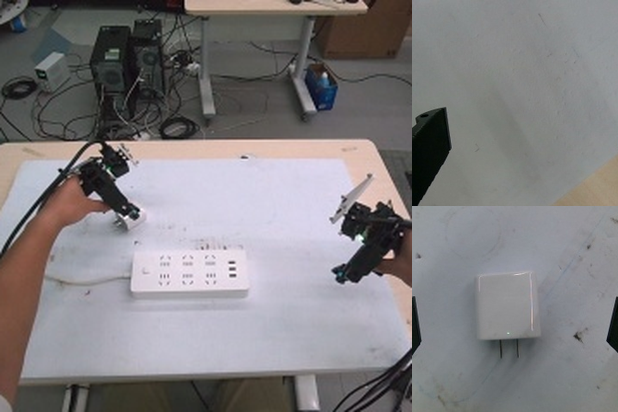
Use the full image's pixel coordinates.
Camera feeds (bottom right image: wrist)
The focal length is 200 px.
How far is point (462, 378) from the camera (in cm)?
16.9
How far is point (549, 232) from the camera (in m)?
0.174
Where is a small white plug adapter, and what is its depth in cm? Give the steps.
Location: (508, 303)
Opposite edges: (505, 273), (509, 338)
Size in the image = sqrt((509 - 505)^2 + (338 - 273)^2) = 65 px
Real size: about 4.7 cm
Distance = focal length * real size / size in the image = 200 * 4.7 / 65 = 14.5 cm
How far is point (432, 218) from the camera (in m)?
0.186
